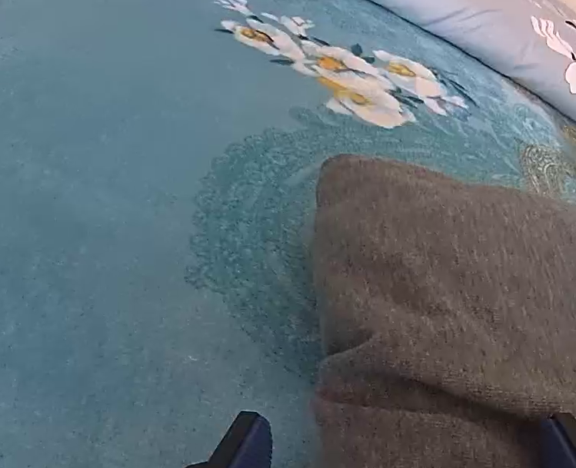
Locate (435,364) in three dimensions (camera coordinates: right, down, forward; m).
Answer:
(0.037, 0.033, 0.112)

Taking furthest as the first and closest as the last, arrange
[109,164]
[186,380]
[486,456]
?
[109,164], [186,380], [486,456]

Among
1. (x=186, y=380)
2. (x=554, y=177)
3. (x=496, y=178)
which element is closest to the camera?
(x=186, y=380)

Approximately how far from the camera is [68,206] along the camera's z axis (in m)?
0.20

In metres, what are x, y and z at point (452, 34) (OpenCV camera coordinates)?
(0.174, -0.233, 0.485)

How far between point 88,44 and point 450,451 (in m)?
0.30

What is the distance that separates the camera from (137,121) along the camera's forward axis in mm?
246

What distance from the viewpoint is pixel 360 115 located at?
1.077 feet

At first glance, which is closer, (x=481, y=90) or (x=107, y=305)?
(x=107, y=305)

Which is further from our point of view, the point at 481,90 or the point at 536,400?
the point at 481,90

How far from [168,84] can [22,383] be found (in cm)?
19.2

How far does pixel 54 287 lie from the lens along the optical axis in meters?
0.17

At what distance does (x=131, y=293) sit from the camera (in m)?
0.18

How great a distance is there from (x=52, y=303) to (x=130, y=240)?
45mm

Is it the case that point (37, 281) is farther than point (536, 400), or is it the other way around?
point (37, 281)

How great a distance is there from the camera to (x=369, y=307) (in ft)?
0.43

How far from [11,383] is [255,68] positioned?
25.5cm

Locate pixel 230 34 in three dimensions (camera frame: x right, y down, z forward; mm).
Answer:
(-50, -153, 340)

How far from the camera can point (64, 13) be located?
0.28m

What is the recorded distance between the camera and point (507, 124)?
0.42m

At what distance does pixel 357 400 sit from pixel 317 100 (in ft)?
0.81

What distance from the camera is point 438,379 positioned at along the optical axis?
0.11m

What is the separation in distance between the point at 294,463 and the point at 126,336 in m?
0.08
